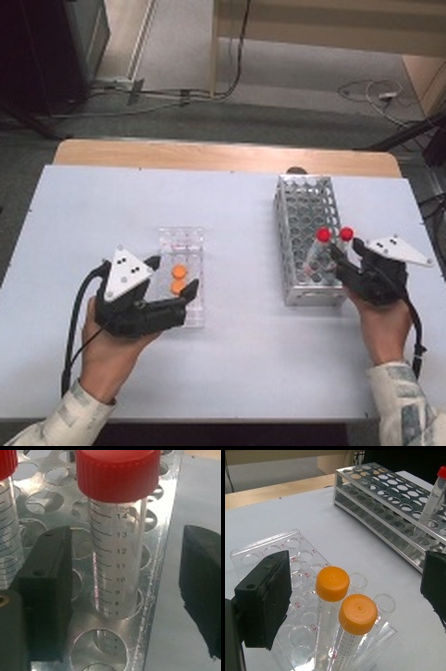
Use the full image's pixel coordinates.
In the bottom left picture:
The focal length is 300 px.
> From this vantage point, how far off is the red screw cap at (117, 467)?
6.8 cm.
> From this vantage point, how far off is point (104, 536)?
8.7 cm.
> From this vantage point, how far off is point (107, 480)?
7.0 cm.
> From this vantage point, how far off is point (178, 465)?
17.8 cm.
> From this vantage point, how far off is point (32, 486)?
15.9 cm.
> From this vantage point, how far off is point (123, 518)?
8.1 cm.
